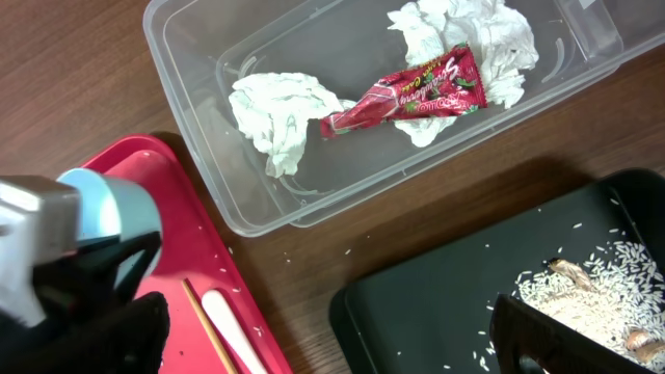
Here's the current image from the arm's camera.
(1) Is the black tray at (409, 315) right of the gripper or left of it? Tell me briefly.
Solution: Right, I think.
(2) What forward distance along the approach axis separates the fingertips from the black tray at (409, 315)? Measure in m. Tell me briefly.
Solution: 0.153 meters from the fingertips.
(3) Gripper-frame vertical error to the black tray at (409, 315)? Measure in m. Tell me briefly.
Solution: It's 0.157 meters down.
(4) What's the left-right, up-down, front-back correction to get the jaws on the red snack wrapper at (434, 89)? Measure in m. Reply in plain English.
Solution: Looks like 0.083 meters to the right, 0.029 meters up and 0.207 meters forward.
